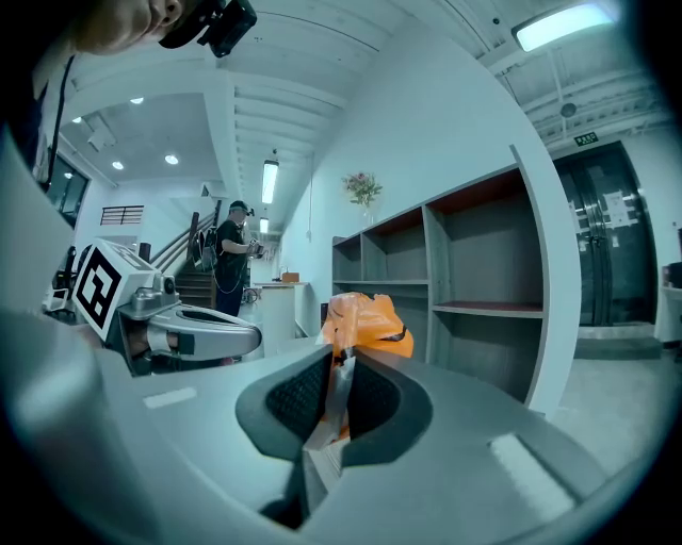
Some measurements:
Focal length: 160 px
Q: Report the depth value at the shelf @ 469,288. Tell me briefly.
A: Looking through the camera, the shelf @ 469,288 is about 386 millimeters away.
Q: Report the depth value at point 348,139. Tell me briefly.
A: Looking through the camera, point 348,139 is about 1061 millimeters away.
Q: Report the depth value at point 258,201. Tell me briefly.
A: Looking through the camera, point 258,201 is about 3310 millimeters away.
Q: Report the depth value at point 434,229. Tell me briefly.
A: Looking through the camera, point 434,229 is about 399 millimeters away.
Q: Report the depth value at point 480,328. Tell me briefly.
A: Looking through the camera, point 480,328 is about 341 millimeters away.
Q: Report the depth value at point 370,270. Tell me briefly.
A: Looking through the camera, point 370,270 is about 664 millimeters away.
